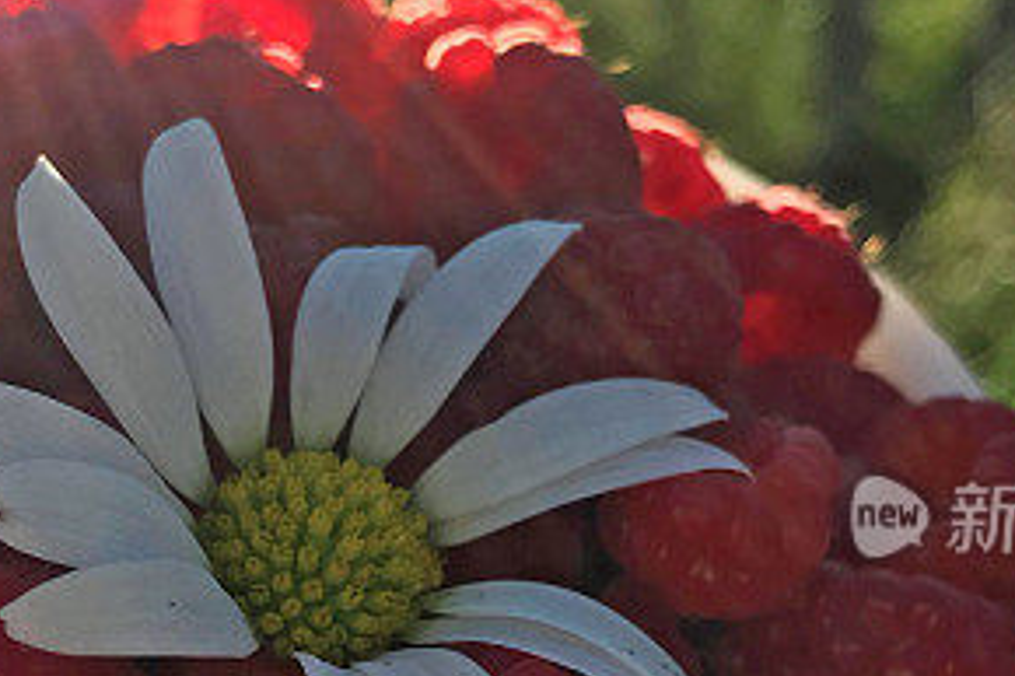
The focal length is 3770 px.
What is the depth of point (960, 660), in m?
0.219
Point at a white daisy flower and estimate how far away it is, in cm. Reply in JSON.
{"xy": [313, 502], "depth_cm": 20.8}
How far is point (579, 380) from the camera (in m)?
0.222
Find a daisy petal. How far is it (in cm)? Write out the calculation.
Location: (211, 281)
Edges: (176, 127), (246, 460)
Apparent size = sqrt((246 - 176)^2 + (460 - 127)^2) = 340 px
True size: about 1.9 cm
Distance from the camera = focal length * true size / apparent size = 3770 * 1.9 / 340 = 21.1 cm
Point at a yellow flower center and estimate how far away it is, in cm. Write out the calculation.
Location: (320, 551)
Edges: (215, 492), (418, 611)
Apparent size = sqrt((418 - 215)^2 + (611 - 492)^2) = 235 px
True size: about 1.3 cm
Distance from the camera = focal length * true size / apparent size = 3770 * 1.3 / 235 = 20.9 cm
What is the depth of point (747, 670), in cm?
22.0
